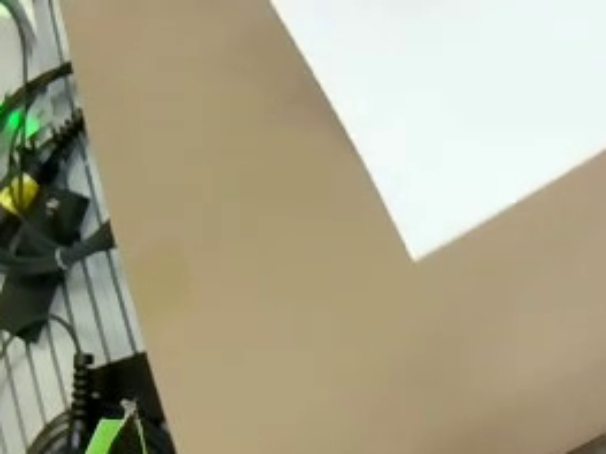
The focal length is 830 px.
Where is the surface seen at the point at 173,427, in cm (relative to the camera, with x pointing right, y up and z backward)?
(-8.2, -12.6, -51.0)

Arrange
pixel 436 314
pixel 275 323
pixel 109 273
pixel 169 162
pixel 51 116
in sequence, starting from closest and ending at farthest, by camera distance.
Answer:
1. pixel 436 314
2. pixel 275 323
3. pixel 169 162
4. pixel 109 273
5. pixel 51 116

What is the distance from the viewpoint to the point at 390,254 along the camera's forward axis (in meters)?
0.477

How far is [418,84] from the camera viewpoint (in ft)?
1.638

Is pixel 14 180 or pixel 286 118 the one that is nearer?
pixel 286 118

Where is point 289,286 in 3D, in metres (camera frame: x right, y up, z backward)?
(-0.009, -0.036, -0.501)

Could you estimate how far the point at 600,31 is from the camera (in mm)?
454

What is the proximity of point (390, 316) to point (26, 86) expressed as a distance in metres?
0.553

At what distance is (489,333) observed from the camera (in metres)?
0.437

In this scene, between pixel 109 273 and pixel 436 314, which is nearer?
pixel 436 314

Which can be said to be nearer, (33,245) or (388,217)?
(388,217)

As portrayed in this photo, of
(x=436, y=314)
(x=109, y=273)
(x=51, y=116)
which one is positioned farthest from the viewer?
(x=51, y=116)

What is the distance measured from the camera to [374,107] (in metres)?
0.509

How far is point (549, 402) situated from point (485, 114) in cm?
17.0

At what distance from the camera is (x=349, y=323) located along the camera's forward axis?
47.6cm

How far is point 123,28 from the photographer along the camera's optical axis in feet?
2.075

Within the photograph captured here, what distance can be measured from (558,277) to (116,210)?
0.310m

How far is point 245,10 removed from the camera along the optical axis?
0.579 m

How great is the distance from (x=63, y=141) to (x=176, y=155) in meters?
0.294

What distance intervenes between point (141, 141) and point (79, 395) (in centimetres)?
24.6

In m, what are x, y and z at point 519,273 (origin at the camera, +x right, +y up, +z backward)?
(0.117, -0.025, -0.439)

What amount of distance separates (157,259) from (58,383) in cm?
26.3

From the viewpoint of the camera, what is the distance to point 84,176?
2.650 feet
